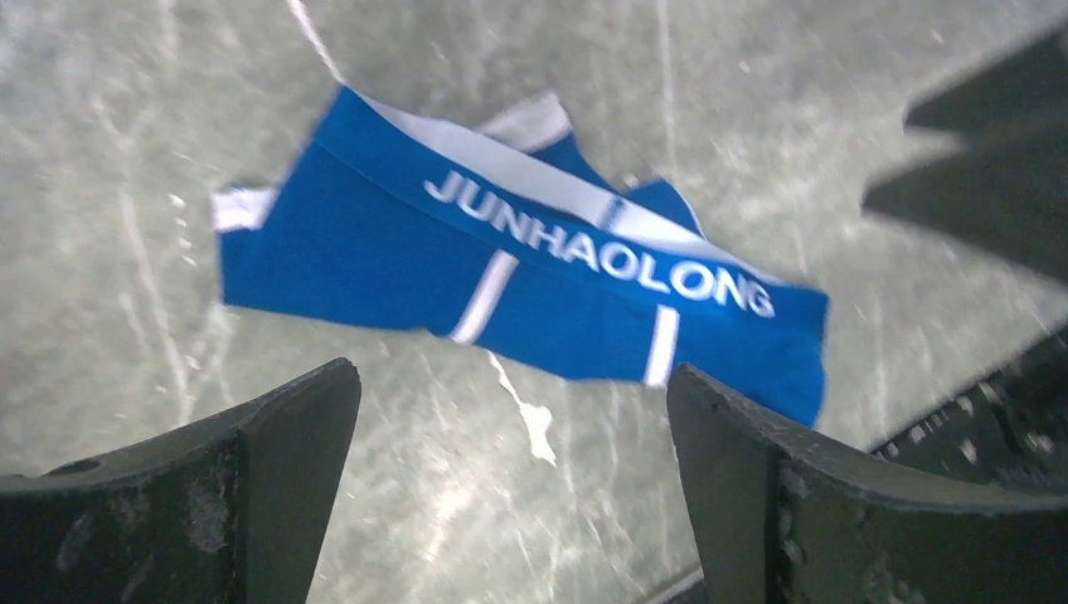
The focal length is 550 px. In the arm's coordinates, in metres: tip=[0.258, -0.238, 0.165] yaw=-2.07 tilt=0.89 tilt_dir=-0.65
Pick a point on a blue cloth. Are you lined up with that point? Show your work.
Blue cloth: pixel (432, 232)
Going straight down, the gripper lands at: (472, 335)
Error right in the image ≈ -0.022 m
Error up in the image ≈ 0.052 m
Image right, in the arm's axes = (cos(yaw), sin(yaw)) = (cos(-2.07), sin(-2.07)) = (-0.479, -0.878)
Image up, in the arm's axes = (-sin(yaw), cos(yaw)) = (0.878, -0.479)
Move = error right × image right + error up × image up = -0.022 × (-0.479, -0.878) + 0.052 × (0.878, -0.479) = (0.056, -0.006) m
New position = tip + move = (0.258, -0.238) + (0.056, -0.006) = (0.314, -0.244) m
Distance to move = √(0.056² + (-0.006)²) = 0.056 m
Lined up (within 0.02 m)? 0.056 ≥ 0.02, so no
